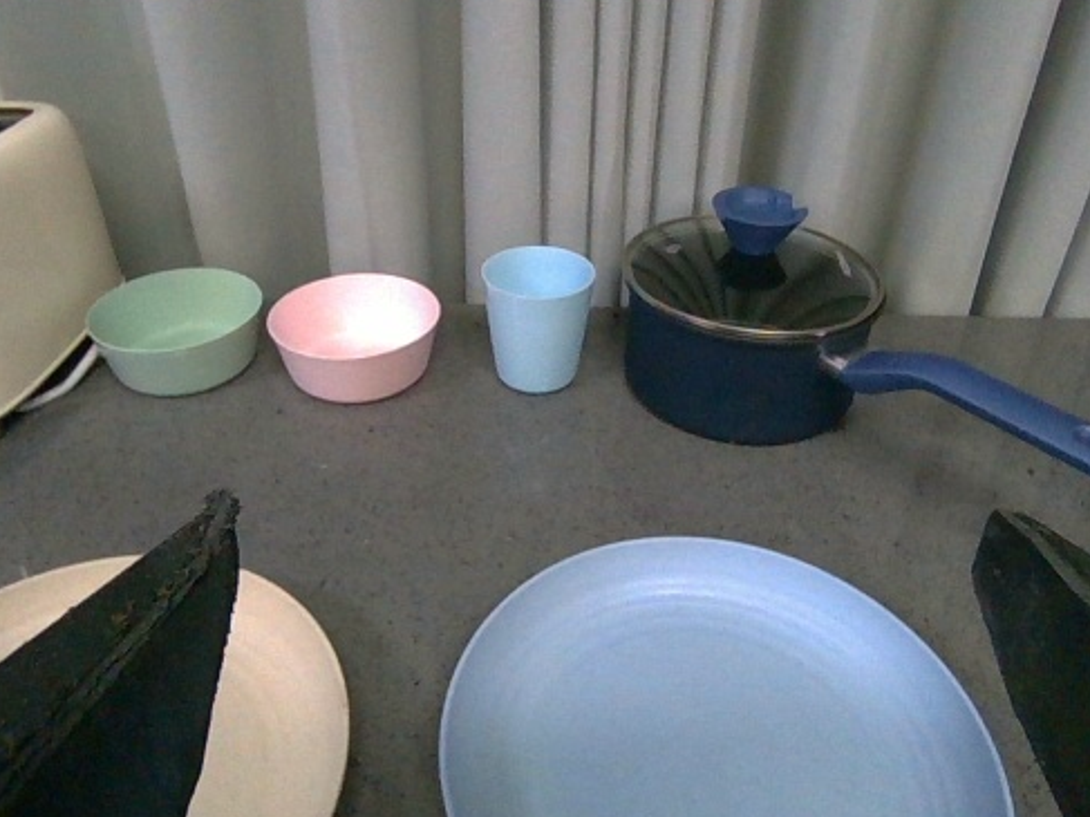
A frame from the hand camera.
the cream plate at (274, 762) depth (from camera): 35.9 cm
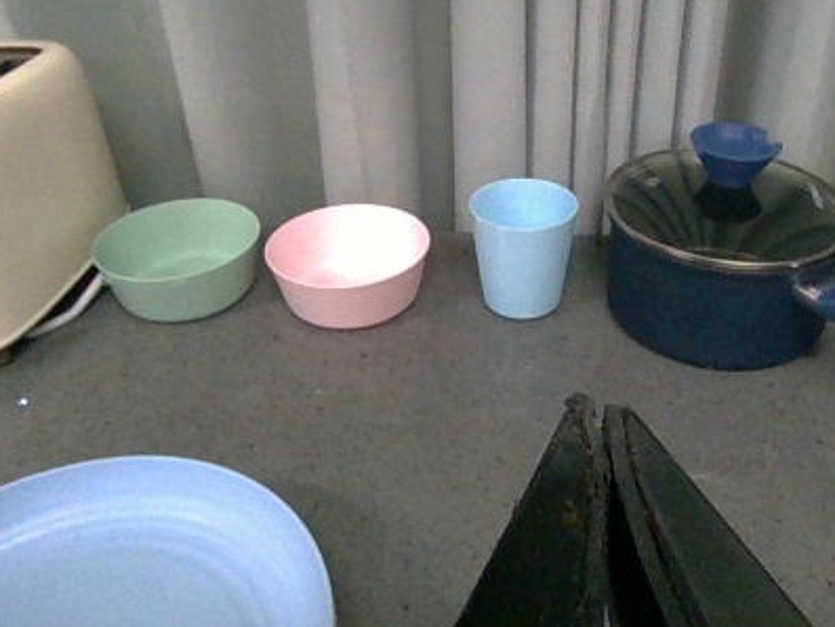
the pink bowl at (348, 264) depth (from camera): 65.2 cm
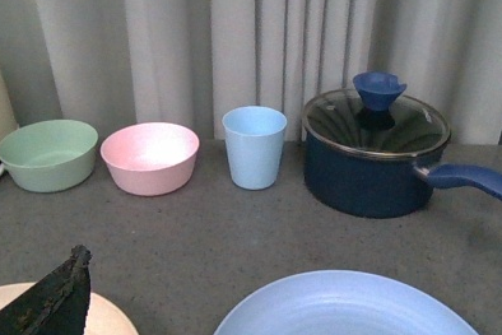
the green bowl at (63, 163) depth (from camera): 59.2 cm
